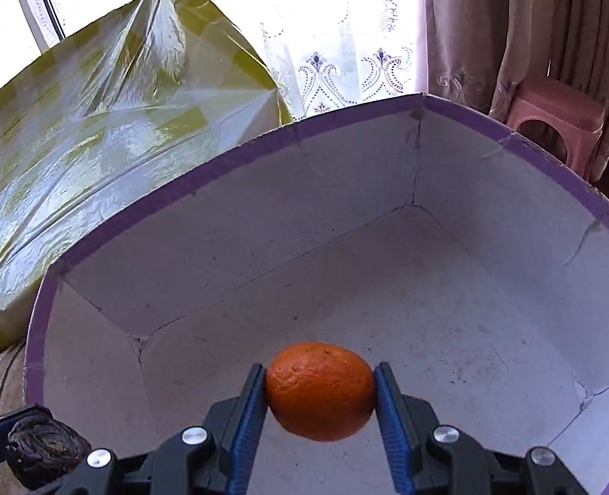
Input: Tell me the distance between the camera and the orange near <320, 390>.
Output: 3.9 inches.
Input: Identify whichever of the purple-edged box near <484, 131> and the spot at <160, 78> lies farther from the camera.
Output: The spot at <160, 78>.
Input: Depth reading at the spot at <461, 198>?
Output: 9.5 inches.
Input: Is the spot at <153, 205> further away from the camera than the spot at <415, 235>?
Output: Nope.
